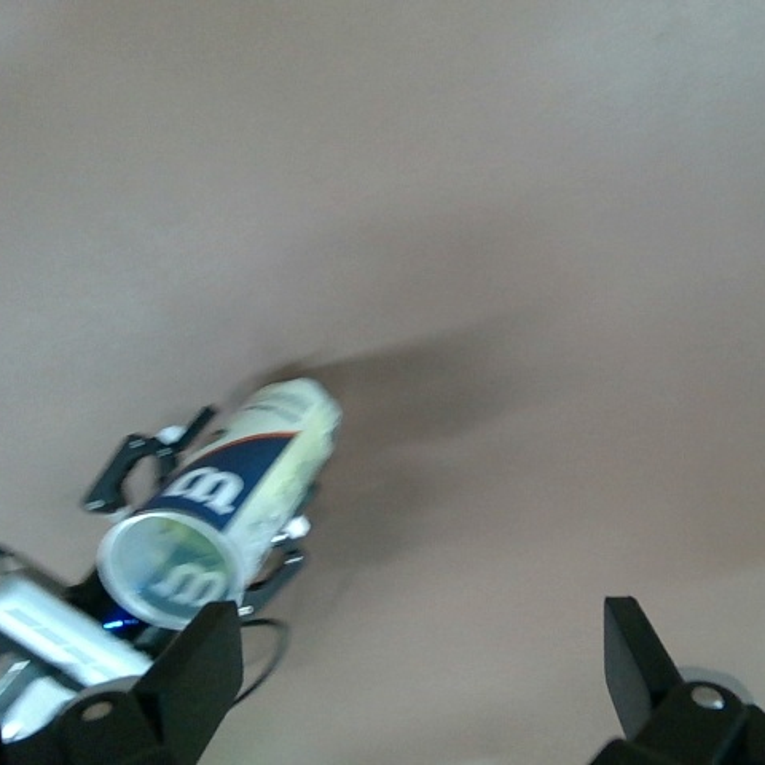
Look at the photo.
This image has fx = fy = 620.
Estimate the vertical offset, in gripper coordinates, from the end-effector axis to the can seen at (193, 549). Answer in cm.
down: 5.9 cm

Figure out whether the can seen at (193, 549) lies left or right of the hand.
left

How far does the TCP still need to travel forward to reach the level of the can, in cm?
19.2 cm

